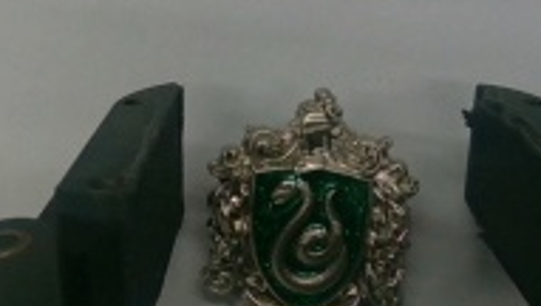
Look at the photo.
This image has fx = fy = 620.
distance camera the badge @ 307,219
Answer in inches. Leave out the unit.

3.4

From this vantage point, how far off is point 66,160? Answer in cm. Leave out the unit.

11.4

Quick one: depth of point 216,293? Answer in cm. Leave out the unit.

10.6

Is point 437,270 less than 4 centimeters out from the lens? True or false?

false

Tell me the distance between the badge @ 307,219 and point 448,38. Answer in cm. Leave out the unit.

5.4

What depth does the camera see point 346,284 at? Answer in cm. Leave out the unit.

8.9

